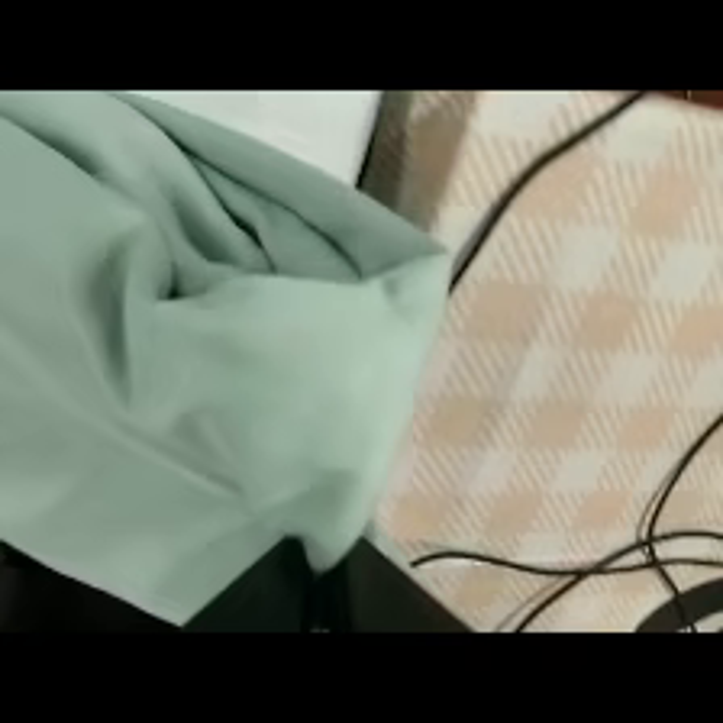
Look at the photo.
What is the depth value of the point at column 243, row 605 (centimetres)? Somewhere near 14.2 centimetres.
